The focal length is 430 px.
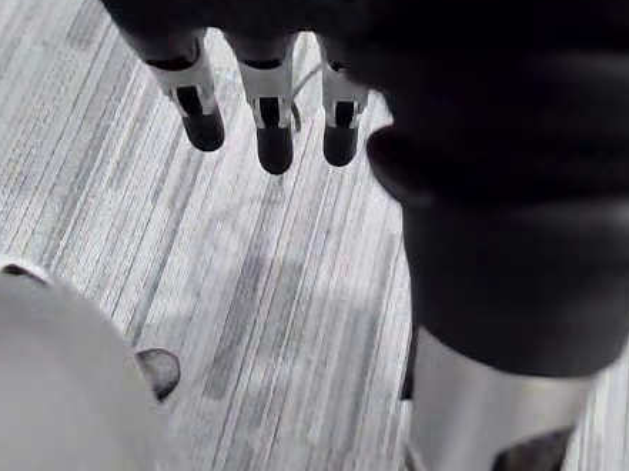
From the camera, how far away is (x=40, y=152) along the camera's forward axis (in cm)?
53.9

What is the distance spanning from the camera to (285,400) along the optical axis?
1.942 feet

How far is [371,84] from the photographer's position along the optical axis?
0.232 feet

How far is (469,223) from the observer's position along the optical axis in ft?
0.211

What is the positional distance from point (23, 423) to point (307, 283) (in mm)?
496

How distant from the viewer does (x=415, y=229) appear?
0.240 feet

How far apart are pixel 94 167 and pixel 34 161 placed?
6.7 cm

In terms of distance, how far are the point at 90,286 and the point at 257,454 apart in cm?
30.0

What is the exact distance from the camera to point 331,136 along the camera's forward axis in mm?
189

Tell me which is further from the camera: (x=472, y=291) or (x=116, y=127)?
(x=116, y=127)

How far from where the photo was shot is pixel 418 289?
0.082 m

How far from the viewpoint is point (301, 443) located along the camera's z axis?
59.2 centimetres

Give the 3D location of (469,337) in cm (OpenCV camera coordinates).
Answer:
(2.8, 1.8, 7.7)

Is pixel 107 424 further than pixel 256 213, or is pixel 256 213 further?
pixel 256 213

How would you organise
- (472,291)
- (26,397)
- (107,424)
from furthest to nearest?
(107,424), (26,397), (472,291)

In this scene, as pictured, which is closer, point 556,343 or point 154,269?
point 556,343

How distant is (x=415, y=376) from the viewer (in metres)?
0.097

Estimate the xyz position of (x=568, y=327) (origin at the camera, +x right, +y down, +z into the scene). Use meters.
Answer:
(0.041, 0.015, 0.070)

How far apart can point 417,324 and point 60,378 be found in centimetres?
14.1

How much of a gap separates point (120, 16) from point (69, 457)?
0.459 ft

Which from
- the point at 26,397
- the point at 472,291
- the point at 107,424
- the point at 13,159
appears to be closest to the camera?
the point at 472,291

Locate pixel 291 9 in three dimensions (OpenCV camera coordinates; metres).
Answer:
(-0.004, -0.038, 0.072)

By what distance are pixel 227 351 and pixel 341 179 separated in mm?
300
